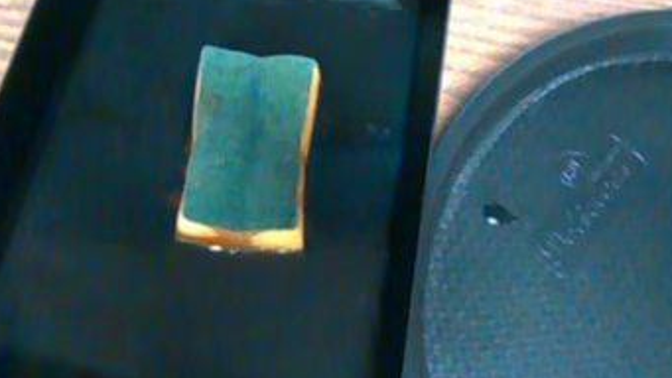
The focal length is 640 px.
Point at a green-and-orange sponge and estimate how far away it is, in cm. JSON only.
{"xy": [249, 148], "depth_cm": 28.5}
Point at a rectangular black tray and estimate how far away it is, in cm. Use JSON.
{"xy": [32, 278], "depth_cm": 28.5}
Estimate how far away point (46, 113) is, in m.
0.31
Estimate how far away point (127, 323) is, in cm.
28.2
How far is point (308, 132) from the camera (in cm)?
29.6
